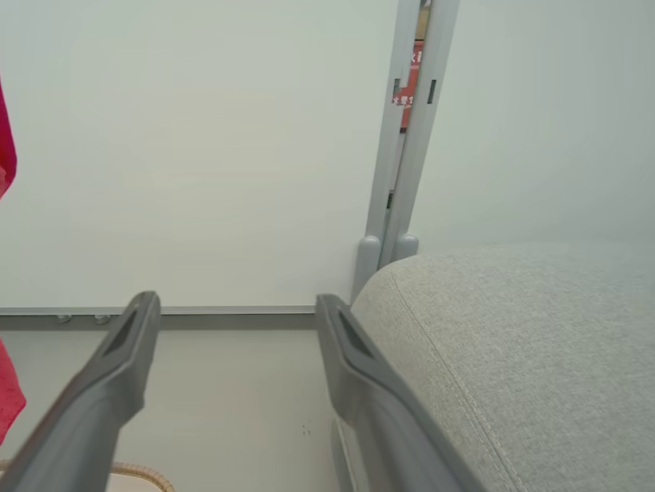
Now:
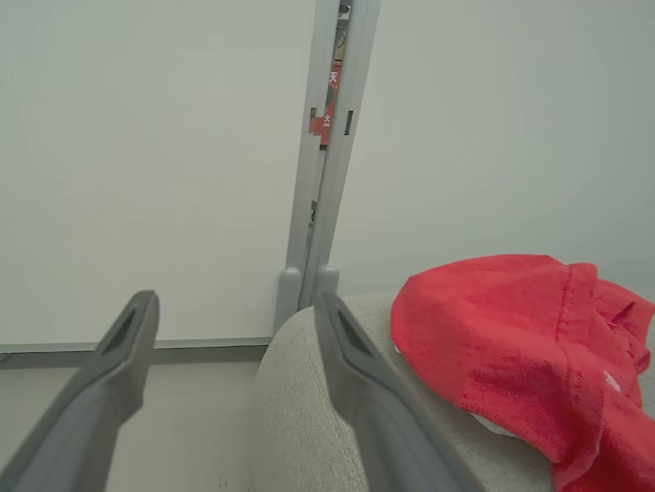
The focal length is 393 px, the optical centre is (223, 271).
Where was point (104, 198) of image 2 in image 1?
[198, 172]
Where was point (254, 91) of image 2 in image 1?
[339, 66]
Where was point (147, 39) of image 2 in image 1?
[242, 24]
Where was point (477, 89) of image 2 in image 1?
[564, 52]
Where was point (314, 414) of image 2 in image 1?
[408, 342]
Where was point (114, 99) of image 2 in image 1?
[210, 80]
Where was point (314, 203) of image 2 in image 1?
[394, 172]
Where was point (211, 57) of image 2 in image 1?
[299, 36]
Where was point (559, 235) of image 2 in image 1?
[654, 202]
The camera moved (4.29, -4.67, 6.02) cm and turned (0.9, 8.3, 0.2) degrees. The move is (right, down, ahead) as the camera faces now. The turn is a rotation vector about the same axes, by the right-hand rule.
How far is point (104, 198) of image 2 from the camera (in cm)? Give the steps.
In image 1: (198, 172)
Lens distortion: small
Corrected for the turn = (198, 172) rotated by (-0.9, -8.3, -0.2) degrees = (140, 177)
Shift in x = 140 - 104 = 36 px
Pixels from centre = 140 - 223 = -83 px
Depth = (focal length * move right - pixels from centre * move ahead) / shift = (393 * 4.29 - (-83) * 6.02) / 36 = (1685.97 - (-499.66)) / 36 = 2185.63 / 36 = 60.7 cm
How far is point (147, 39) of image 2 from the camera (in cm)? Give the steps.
In image 1: (242, 24)
Lens distortion: small
Corrected for the turn = (242, 24) rotated by (-0.9, -8.3, -0.2) degrees = (184, 32)
Shift in x = 184 - 147 = 37 px
Pixels from centre = 184 - 223 = -39 px
Depth = (focal length * move right - pixels from centre * move ahead) / shift = (393 * 4.29 - (-39) * 6.02) / 37 = (1685.97 - (-234.78)) / 37 = 1920.75 / 37 = 51.9 cm
